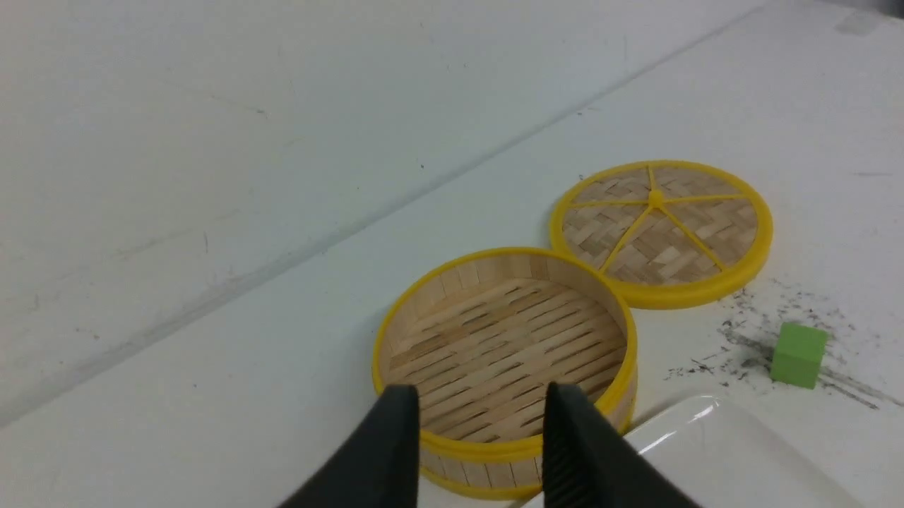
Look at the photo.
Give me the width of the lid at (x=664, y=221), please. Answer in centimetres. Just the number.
21.7
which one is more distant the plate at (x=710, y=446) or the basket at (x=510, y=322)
basket
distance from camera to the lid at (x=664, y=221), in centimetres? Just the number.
64.9
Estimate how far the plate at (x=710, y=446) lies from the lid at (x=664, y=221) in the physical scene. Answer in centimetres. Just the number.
24.1
